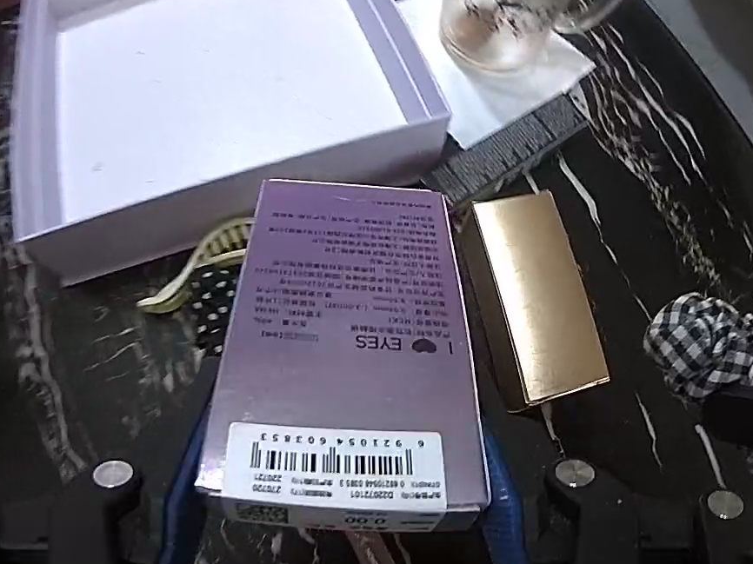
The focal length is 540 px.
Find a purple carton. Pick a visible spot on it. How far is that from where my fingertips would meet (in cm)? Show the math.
Where the fingertips would meet: at (336, 370), depth: about 13.1 cm
Purple carton: at (342, 414), depth: about 9.5 cm
Forward = object depth - fingertip depth = 9.5 - 13.1 = -3.6 cm
Right of the fingertips: about 0.1 cm
Down from the fingertips: about -0.1 cm
Distance = sqrt(forward^2 + right^2 + down^2) = sqrt((-3.6)^2 + 0.1^2 + (-0.1)^2) = 3.6 cm
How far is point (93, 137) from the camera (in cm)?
30.4
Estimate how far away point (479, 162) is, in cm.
28.1
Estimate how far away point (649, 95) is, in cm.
32.9
